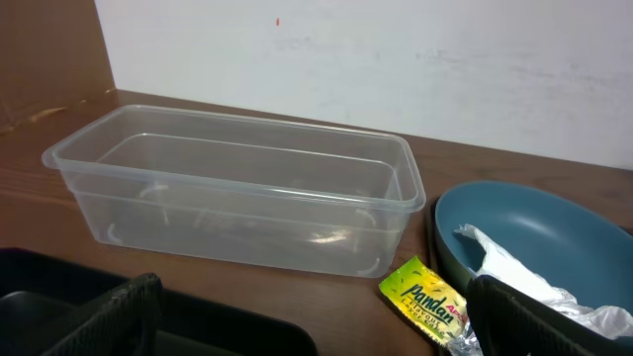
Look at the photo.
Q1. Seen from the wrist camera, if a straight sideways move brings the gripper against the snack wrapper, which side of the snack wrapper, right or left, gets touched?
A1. left

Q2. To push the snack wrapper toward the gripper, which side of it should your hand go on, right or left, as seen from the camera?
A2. right

